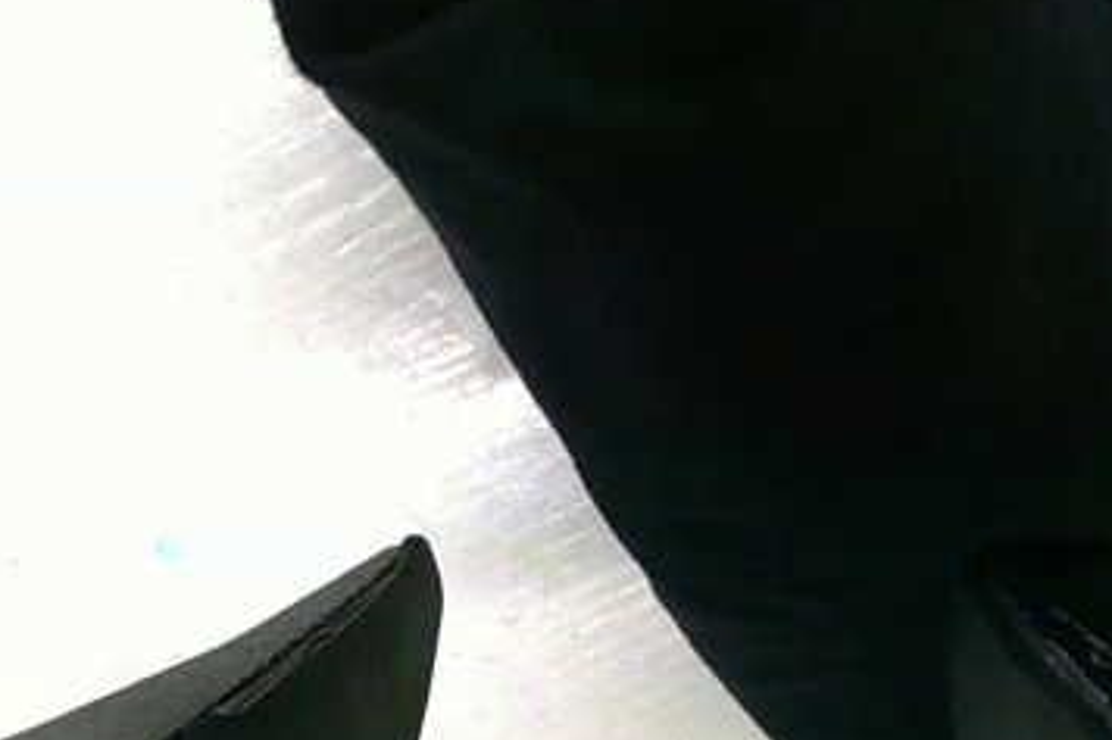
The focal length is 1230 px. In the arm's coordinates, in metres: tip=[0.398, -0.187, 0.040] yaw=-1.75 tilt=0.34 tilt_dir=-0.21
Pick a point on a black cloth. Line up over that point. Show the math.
Black cloth: pixel (851, 60)
Where the gripper would land: (690, 580)
Offset right in the image ≈ 0.016 m
Offset up in the image ≈ 0.063 m
Image right, in the arm's axes = (cos(yaw), sin(yaw)) = (cos(-1.75), sin(-1.75)) = (-0.178, -0.984)
Image up, in the arm's axes = (-sin(yaw), cos(yaw)) = (0.984, -0.178)
Move = offset right × image right + offset up × image up = 0.016 × (-0.178, -0.984) + 0.063 × (0.984, -0.178) = (0.059, -0.027) m
New position = tip + move = (0.398, -0.187) + (0.059, -0.027) = (0.457, -0.214) m
Distance to move = √(0.059² + (-0.027)²) = 0.065 m
Lined up already (within 0.02 m)? 0.065 ≥ 0.02, so no
